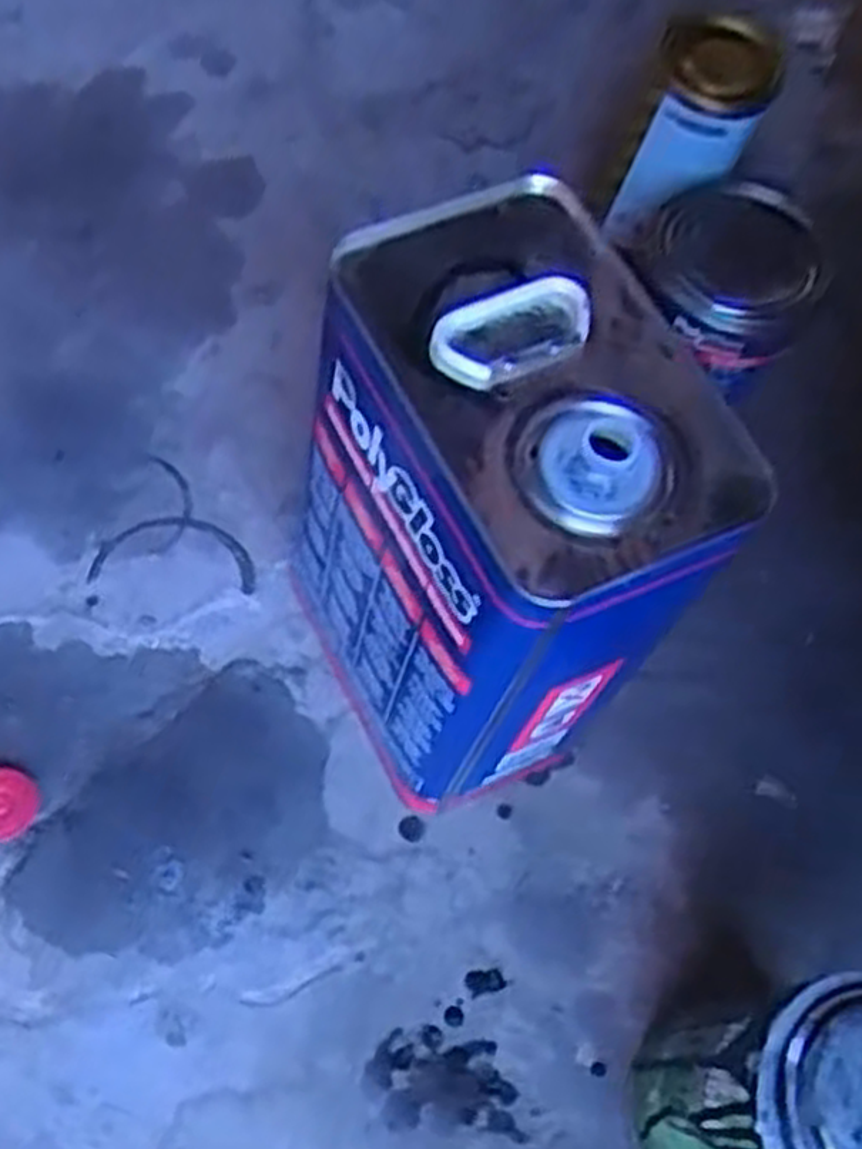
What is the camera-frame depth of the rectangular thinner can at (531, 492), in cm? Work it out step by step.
Edge pixels: (357, 230), (604, 702)
Real size across the view ~ 24.1 cm
Apparent size = sqrt((604 - 357)**2 + (702 - 230)**2) = 533 px
Focal length ~ 1100 px
Distance from the camera = focal length * real size / apparent size = 1100 * 24.1 / 533 = 49.7 cm
